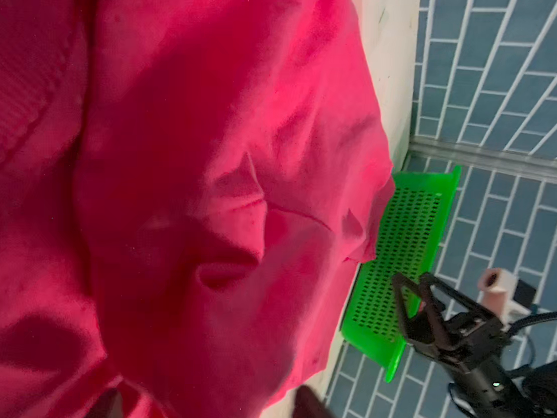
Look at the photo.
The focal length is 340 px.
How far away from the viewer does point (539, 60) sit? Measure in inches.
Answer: 21.7
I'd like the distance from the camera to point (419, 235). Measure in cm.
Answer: 64.1
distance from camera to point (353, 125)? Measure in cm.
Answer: 22.7
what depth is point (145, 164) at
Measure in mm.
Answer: 73
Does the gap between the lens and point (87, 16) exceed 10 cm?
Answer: Nope
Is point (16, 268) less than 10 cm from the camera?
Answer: Yep
